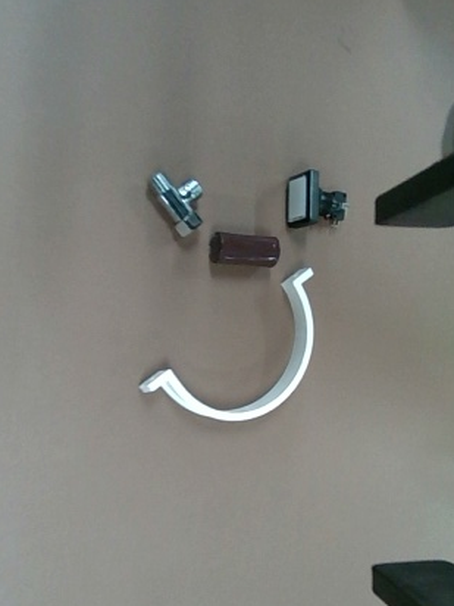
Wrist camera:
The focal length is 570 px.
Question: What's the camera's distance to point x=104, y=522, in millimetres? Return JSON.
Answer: {"result_mm": 485}

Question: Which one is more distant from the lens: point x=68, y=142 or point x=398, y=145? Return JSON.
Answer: {"result": "point x=398, y=145"}

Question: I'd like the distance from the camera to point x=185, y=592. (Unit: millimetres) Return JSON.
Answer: {"result_mm": 509}

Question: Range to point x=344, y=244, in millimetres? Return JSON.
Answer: {"result_mm": 608}

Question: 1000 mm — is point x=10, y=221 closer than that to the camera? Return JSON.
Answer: {"result": true}

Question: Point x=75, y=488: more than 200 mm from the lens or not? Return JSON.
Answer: {"result": true}

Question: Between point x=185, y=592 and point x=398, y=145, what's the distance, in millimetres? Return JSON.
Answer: {"result_mm": 511}

